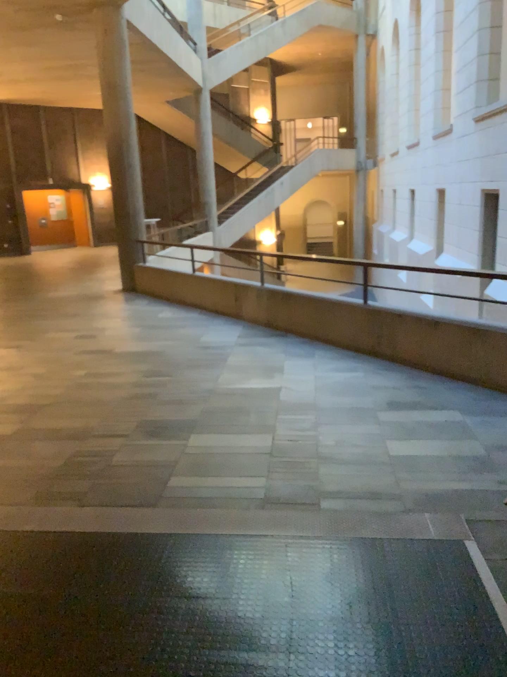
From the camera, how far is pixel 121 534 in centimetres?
284

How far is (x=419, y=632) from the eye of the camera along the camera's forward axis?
2.10 m

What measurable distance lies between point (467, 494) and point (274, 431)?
141cm

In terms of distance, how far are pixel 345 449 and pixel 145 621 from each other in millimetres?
1857

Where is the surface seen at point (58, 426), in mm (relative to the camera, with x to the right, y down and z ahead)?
(-1467, 714, 4277)

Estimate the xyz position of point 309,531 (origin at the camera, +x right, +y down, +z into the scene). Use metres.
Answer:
(0.28, 0.99, 2.80)

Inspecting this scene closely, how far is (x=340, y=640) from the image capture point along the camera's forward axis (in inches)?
82.0

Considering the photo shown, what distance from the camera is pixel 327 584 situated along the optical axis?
2385 mm

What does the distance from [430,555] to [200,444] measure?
1777 mm

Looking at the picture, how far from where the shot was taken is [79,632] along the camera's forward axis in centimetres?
217

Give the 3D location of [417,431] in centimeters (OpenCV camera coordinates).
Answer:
(115, 69, 394)

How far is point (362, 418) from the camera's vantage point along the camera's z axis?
421cm

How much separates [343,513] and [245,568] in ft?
2.24

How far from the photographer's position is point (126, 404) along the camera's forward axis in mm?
4660

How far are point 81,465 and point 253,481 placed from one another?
44.8 inches

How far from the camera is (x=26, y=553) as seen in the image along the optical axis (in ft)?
8.91

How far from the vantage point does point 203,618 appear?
2.21 meters
